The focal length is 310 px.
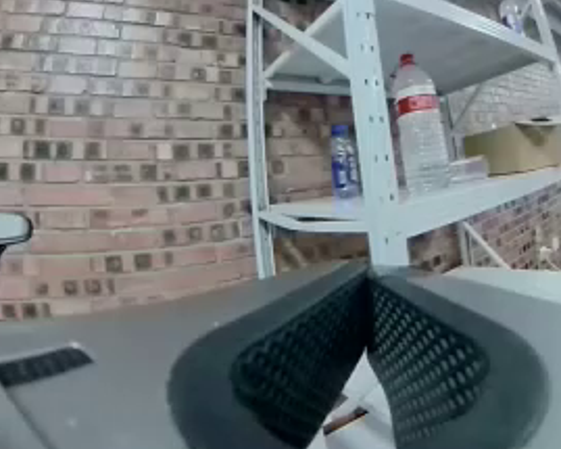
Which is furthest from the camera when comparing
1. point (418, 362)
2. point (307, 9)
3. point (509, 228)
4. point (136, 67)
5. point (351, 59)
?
point (509, 228)

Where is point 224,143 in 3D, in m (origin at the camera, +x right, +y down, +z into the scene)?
(-0.175, -0.235, 0.951)

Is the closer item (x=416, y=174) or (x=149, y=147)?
(x=416, y=174)

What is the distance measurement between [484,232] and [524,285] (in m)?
0.555

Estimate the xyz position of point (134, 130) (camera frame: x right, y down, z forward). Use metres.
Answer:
(-0.413, -0.233, 0.854)

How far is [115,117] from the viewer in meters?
0.832

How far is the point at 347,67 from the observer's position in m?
0.461

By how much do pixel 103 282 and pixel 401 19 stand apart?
0.970 meters

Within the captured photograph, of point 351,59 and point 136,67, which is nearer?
point 351,59

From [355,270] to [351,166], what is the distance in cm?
76.8

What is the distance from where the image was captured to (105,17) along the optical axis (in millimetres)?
745

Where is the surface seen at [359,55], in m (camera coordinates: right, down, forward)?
(0.112, -0.248, 0.413)

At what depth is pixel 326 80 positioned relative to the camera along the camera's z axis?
98.6cm

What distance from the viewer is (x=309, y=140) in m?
1.049

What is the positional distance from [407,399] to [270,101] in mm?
995

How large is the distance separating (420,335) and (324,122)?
1.055 metres

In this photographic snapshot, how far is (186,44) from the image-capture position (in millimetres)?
872

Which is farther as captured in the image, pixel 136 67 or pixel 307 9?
pixel 307 9

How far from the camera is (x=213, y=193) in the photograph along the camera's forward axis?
0.954 meters

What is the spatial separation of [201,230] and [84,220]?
0.311 m

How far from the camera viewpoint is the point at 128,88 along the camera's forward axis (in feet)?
2.706

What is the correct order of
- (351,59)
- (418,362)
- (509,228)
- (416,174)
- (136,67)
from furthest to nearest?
(509,228), (136,67), (416,174), (351,59), (418,362)

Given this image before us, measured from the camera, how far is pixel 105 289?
0.865 meters
